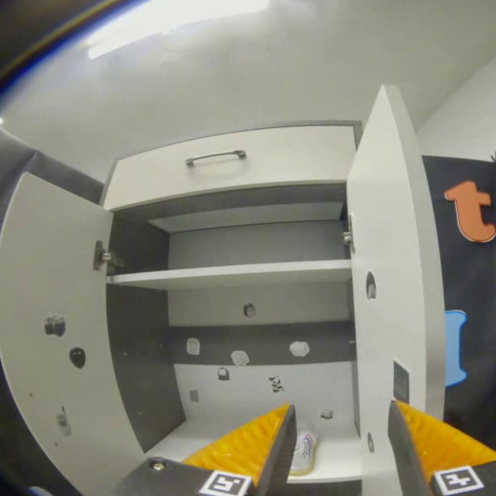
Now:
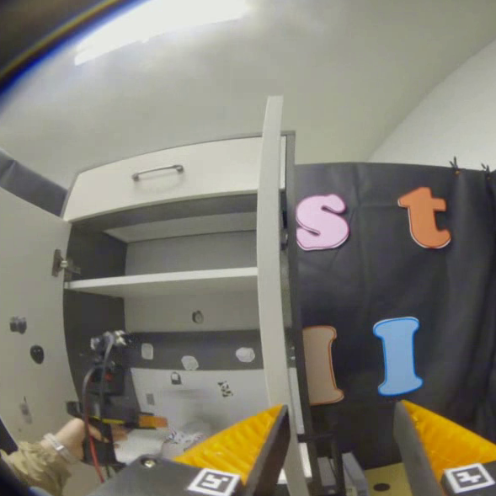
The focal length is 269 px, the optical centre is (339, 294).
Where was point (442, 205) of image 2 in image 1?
[487, 200]
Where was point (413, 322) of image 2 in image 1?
[461, 315]
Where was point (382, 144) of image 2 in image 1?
[418, 136]
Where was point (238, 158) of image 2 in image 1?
[305, 147]
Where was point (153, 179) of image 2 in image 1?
[211, 165]
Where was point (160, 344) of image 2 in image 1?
[207, 339]
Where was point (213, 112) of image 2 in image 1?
[243, 101]
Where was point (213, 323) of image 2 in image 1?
[266, 317]
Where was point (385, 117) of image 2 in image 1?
[417, 108]
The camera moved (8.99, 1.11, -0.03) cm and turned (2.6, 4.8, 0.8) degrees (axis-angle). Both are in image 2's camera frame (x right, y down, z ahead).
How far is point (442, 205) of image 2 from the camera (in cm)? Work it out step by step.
Same point in image 1: (487, 200)
Lens distortion: too large to triangulate
Depth by eye ≈ 93.6 cm
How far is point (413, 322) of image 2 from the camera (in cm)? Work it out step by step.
Same point in image 1: (461, 315)
Lens distortion: too large to triangulate
Depth by eye ≈ 82.5 cm
